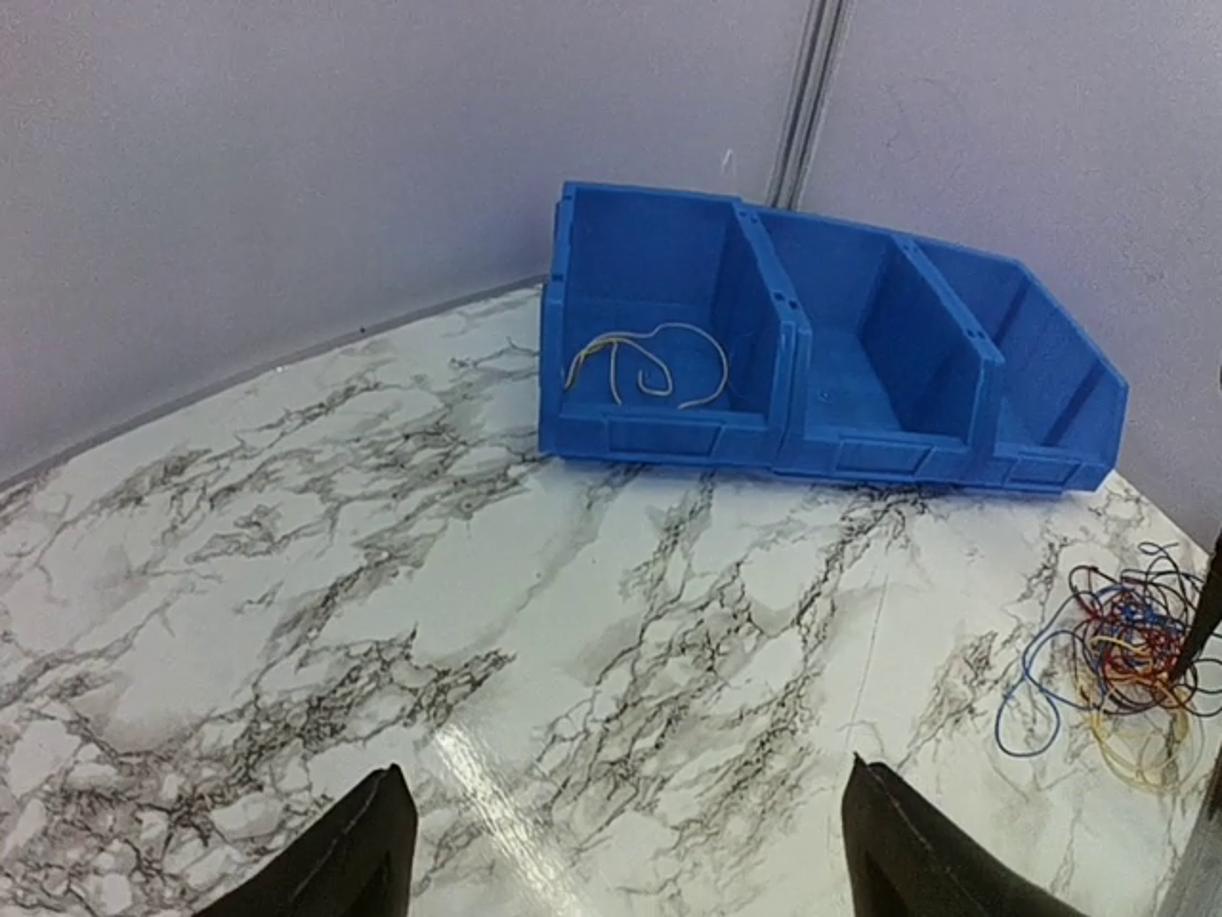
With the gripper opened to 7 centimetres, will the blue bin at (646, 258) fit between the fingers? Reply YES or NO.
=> NO
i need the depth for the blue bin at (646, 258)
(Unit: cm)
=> 54.5 centimetres
